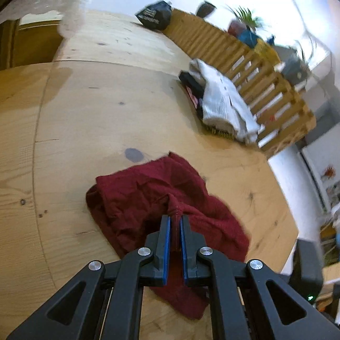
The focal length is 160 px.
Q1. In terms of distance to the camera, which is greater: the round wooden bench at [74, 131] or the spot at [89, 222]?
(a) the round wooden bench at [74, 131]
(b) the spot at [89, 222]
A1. (a)

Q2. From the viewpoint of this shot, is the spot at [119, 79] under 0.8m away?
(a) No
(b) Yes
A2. (b)

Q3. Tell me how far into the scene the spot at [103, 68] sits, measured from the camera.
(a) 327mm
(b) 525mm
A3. (a)

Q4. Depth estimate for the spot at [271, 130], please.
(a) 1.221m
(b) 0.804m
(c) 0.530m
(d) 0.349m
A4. (c)

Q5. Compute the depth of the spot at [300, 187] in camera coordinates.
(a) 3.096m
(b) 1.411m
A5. (a)

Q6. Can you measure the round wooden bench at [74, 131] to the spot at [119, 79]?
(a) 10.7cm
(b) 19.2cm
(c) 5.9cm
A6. (b)

